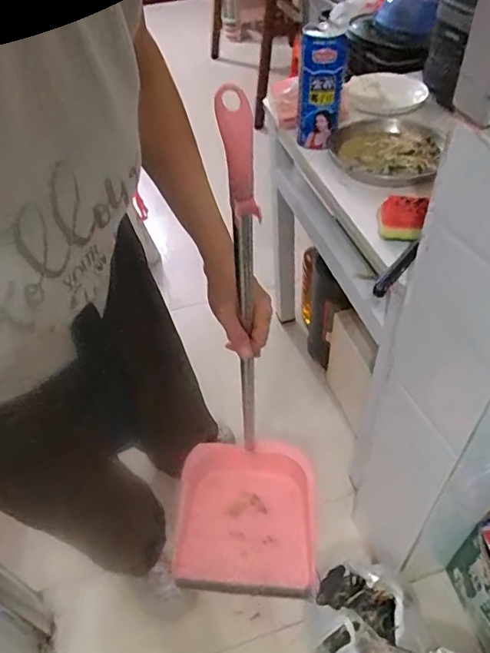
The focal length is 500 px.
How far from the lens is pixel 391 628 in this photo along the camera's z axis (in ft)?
3.02

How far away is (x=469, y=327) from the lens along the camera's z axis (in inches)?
22.30

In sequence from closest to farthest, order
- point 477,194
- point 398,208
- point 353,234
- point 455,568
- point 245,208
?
point 245,208 → point 477,194 → point 398,208 → point 353,234 → point 455,568

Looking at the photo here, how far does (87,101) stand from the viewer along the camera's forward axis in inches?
10.15

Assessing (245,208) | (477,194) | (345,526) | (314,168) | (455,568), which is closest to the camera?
(245,208)

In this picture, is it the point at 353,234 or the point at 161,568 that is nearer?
the point at 353,234

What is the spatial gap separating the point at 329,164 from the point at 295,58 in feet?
5.85

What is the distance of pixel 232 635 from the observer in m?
1.04

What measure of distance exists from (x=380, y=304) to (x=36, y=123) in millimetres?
696

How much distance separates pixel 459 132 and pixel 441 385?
316mm

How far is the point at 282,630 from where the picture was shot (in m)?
1.03

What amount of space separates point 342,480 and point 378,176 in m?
0.76

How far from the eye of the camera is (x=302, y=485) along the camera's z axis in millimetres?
960

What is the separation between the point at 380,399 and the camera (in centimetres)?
87.9

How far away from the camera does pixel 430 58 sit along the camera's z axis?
1.04 metres

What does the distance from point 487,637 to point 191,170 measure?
1.02 metres

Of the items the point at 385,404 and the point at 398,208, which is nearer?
the point at 398,208

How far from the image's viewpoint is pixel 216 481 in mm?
994

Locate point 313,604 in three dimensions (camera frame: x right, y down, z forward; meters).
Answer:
(0.133, 0.539, 0.971)

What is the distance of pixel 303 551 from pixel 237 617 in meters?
0.29

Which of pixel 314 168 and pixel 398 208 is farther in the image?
pixel 314 168

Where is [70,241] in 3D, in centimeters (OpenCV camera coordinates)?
(-10.4, -5.1, 29.8)

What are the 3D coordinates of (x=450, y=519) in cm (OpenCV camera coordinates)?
(40.7, 38.3, 99.2)
